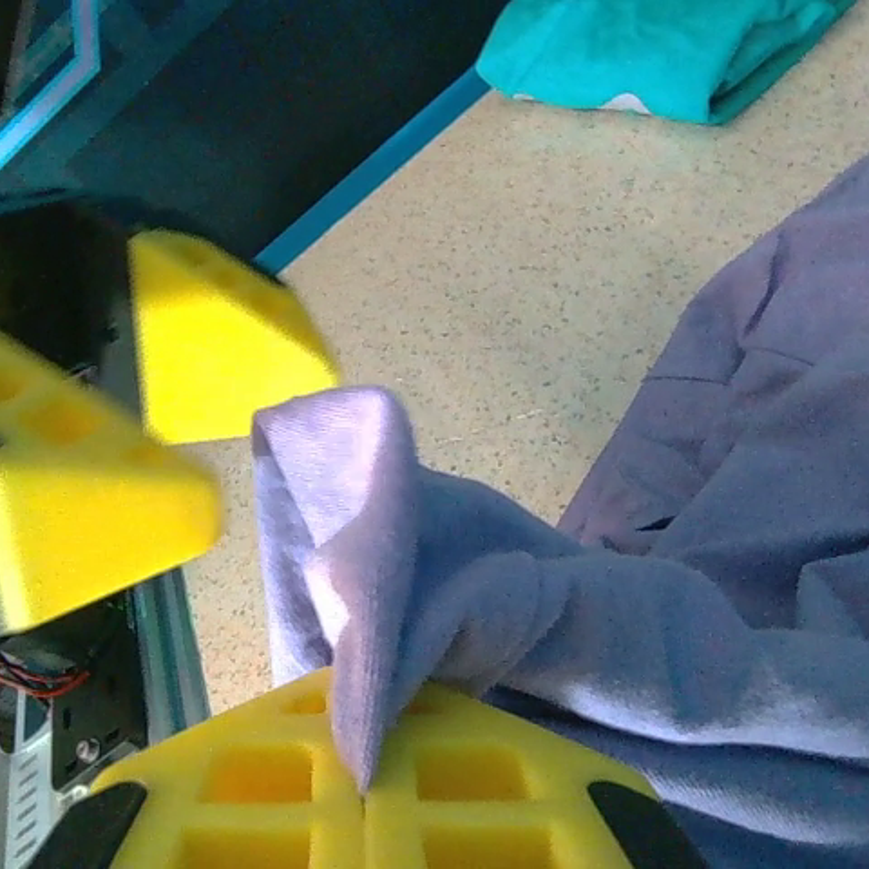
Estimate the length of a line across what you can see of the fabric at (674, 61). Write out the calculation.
True size ≈ 21.5 cm
Opposite edges: (478, 61), (795, 61)
Apparent size = 795 - 478 = 317 px
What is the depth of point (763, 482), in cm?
24.9
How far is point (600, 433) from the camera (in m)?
0.346
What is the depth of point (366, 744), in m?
0.069
